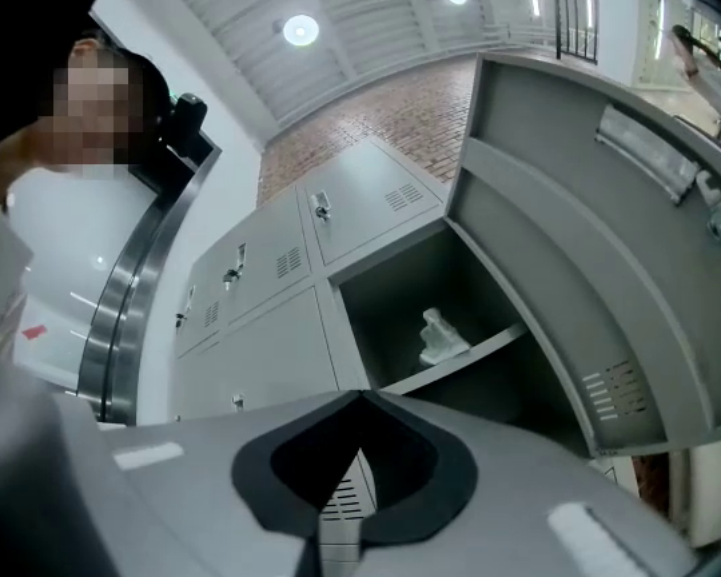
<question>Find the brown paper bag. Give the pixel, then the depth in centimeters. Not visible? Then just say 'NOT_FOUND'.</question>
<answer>NOT_FOUND</answer>
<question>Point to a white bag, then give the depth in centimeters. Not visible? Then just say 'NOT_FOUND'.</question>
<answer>[442, 337], 29.2 centimetres</answer>
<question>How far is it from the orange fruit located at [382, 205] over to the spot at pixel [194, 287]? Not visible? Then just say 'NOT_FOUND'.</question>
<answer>NOT_FOUND</answer>
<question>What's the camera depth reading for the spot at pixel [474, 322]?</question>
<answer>approx. 42.0 centimetres</answer>
